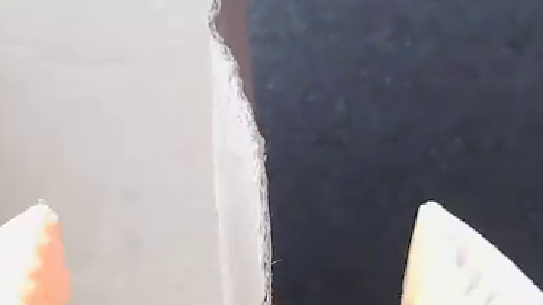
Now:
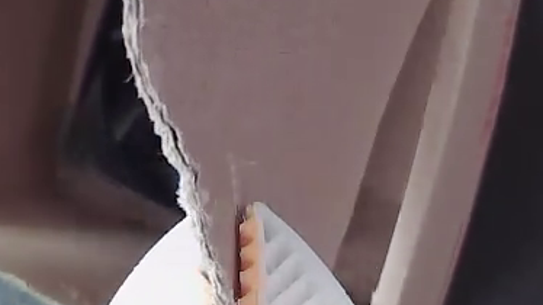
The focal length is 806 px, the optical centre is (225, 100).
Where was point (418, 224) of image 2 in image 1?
out of view
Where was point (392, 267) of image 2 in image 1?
out of view
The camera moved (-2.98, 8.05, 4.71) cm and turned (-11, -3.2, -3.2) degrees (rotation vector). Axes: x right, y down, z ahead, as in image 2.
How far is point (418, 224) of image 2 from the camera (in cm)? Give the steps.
Same point in image 1: out of view, so can't triangulate
Depth by eye ~ 16.8 cm
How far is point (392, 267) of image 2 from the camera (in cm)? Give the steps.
Same point in image 1: out of view, so can't triangulate
Depth by eye ~ 17.2 cm
